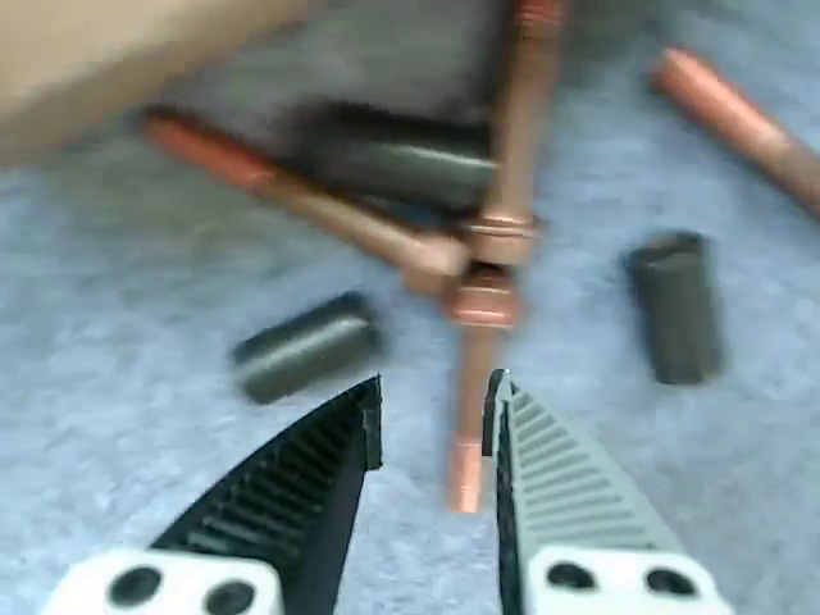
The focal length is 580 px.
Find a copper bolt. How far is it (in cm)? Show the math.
Position in the image: (431, 259)
Edges: (145, 131), (459, 275)
Apparent span = √((459 - 145)² + (275 - 131)²) = 345 px
Physical span ≈ 7.0 cm
Depth = focal length × physical span / apparent span = 580 × 7.0 / 345 = 11.8 cm
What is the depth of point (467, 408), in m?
0.14
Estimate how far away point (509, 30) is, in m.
0.11
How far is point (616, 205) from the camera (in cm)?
12.9
